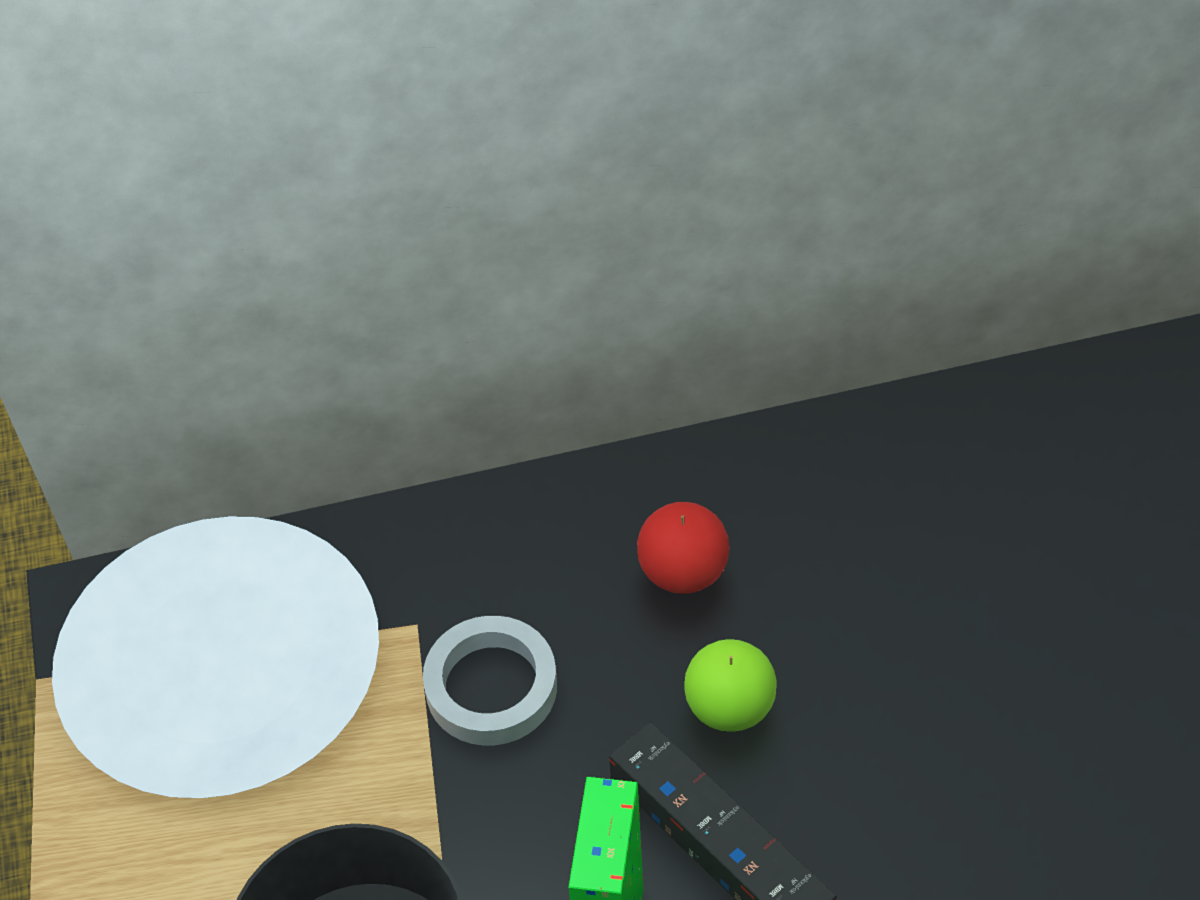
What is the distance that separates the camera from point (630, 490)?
176.1cm

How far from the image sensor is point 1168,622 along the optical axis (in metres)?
1.659

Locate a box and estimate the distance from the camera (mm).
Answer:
(608, 843), 1369 mm

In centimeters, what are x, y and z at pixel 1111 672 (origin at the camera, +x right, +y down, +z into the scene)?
(41.3, 18.0, 163.3)

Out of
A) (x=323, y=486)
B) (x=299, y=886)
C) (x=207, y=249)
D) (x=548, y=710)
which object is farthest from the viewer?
(x=323, y=486)

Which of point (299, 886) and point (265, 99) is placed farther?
point (265, 99)

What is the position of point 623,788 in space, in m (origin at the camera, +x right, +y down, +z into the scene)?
(0.016, 0.233, 1.393)

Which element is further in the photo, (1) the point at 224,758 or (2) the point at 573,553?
(2) the point at 573,553

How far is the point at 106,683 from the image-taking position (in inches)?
65.14

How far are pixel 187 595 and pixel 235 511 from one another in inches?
14.61

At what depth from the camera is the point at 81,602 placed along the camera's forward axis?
1.691 m

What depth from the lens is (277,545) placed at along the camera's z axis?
1723 mm

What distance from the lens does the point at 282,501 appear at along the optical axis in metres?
2.080

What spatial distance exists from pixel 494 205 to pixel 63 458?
1.626 ft

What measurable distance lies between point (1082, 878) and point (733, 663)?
0.308 metres

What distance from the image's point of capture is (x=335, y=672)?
1.649 metres

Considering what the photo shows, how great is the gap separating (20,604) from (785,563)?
146.1cm

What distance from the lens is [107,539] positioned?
205.9 centimetres
